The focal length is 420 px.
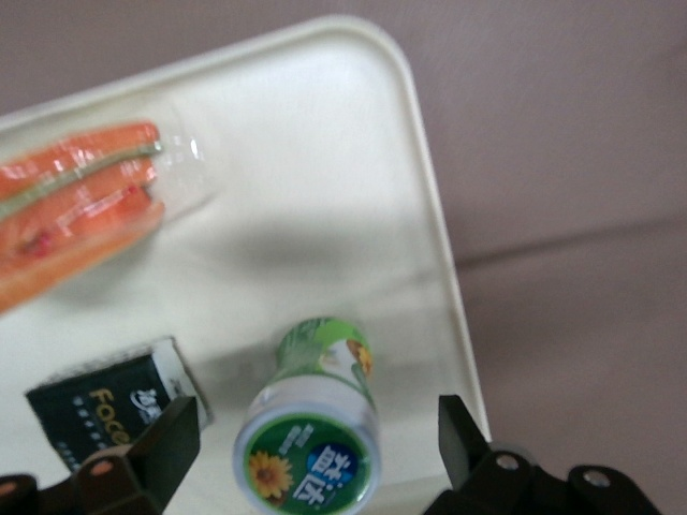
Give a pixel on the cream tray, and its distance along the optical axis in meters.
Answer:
(321, 160), 0.201 meters

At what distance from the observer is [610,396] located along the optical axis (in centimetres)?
23.0

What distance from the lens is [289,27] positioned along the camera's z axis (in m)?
0.189

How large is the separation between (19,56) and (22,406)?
0.620 ft

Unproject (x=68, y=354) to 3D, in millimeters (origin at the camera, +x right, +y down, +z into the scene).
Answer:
(-156, 54, 228)

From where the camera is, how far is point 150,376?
0.202 metres

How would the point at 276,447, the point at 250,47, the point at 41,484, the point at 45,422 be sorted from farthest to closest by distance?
the point at 41,484 > the point at 45,422 > the point at 250,47 > the point at 276,447

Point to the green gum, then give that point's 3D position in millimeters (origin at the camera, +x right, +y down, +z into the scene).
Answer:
(310, 451), at (-13, 67, 144)

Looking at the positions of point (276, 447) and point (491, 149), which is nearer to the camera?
point (276, 447)

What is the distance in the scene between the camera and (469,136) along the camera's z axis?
19.9 cm

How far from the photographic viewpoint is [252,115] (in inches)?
7.75

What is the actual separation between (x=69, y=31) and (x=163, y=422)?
186mm

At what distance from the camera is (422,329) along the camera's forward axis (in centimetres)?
22.1

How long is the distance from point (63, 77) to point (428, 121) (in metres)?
0.176

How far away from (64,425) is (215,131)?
167mm

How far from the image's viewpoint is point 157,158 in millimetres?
201

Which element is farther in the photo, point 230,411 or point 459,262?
point 230,411

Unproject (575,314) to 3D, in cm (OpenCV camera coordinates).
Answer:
(12.1, 3.0, 21.9)

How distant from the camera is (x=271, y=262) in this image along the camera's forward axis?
21.4 cm
